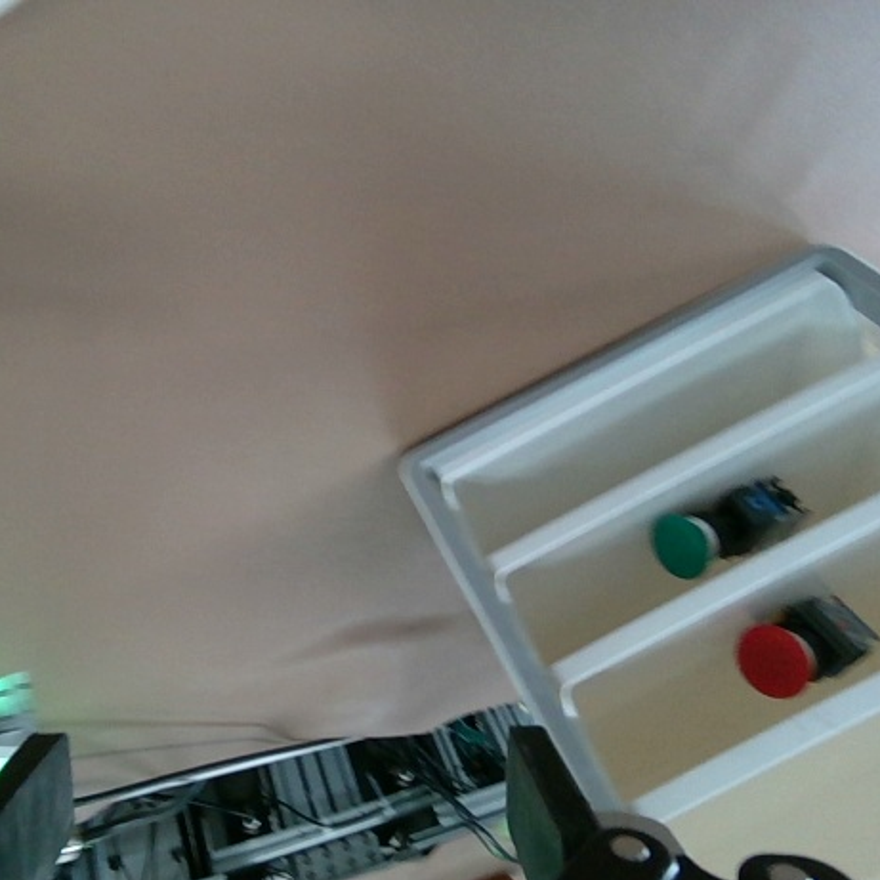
### 5 centimetres wide hole, the green-capped button at [682, 544] pass or not
Answer yes or no.
yes

### What depth would a depth sensor at the camera report for the cabinet?
42.2 centimetres

### Camera distance of the red-capped button at [777, 659]?
38.0 centimetres

